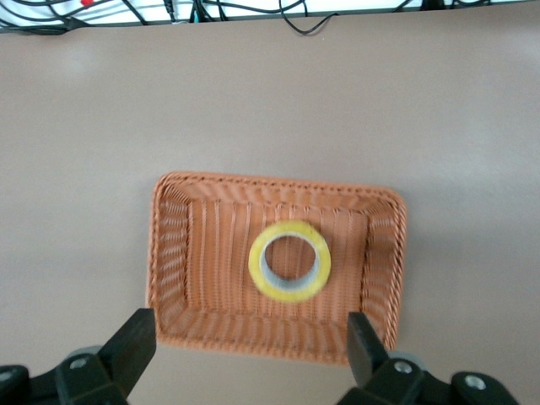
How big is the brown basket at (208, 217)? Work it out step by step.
Actual size: about 34.4 cm
Edge pixels: (149, 258), (401, 278)
Size in pixels = sqrt((401 - 149)^2 + (278 - 258)^2) = 253 px
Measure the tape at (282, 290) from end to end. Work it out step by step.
Actual size: about 11.5 cm
Edge pixels: (289, 220), (289, 302)
Size in pixels = 302 - 220 = 82 px
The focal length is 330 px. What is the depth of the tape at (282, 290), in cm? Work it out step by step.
Distance from the camera = focal length * actual size / size in pixels = 330 * 11.5 / 82 = 46.3 cm
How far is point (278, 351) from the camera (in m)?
0.450
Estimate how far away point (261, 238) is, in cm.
44.9
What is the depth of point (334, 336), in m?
0.477
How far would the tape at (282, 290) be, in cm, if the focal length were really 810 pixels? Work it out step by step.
Distance from the camera = focal length * actual size / size in pixels = 810 * 11.5 / 82 = 113.6 cm
